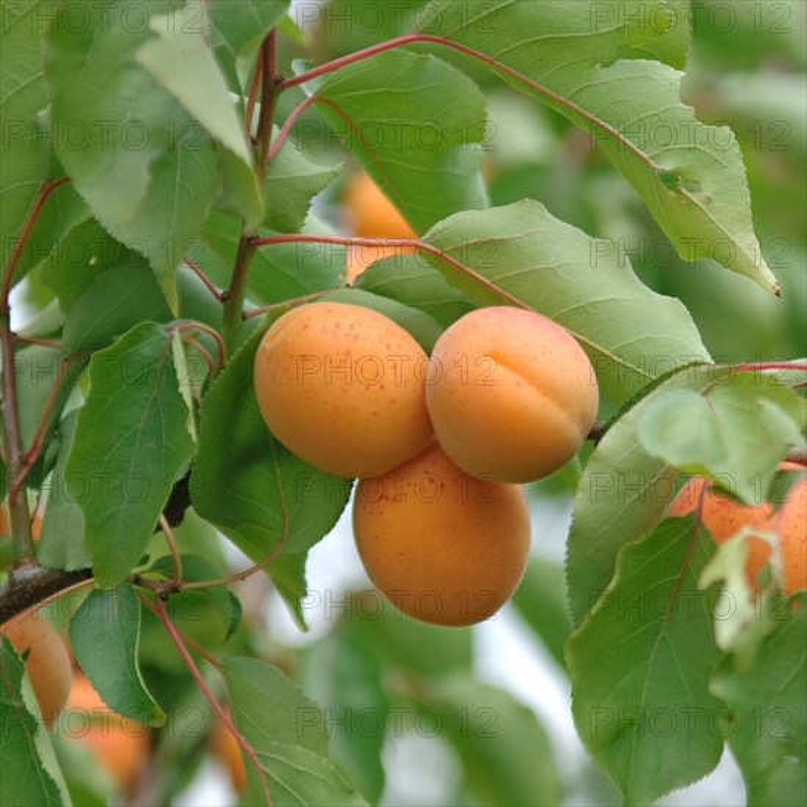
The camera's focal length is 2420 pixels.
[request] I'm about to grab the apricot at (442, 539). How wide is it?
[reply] ~4.5 centimeters
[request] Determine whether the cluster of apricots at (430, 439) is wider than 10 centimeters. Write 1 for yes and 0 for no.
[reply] 0
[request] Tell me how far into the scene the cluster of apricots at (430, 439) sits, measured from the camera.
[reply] ~59.0 centimeters
